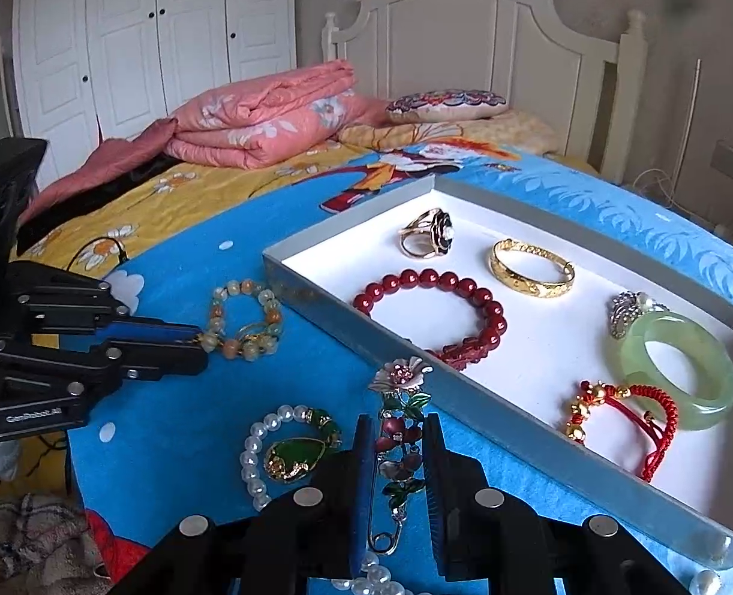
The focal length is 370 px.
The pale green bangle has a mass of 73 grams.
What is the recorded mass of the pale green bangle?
The recorded mass of the pale green bangle is 73 grams.

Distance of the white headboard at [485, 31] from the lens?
about 1007mm

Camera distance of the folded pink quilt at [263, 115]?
about 958mm

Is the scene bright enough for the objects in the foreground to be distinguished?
Yes, it is adequately lit.

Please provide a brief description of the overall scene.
Black gripper jaws are positioned around a flower-shaped brooch on a blue surface in a bedroom. A shallow box nearby holds several pieces of jewellery, including bracelets, a bangle and a ring, while other bracelets lie outside it. Folded pink bedding, a pale headboard and white cupboard doors are visible in the background.

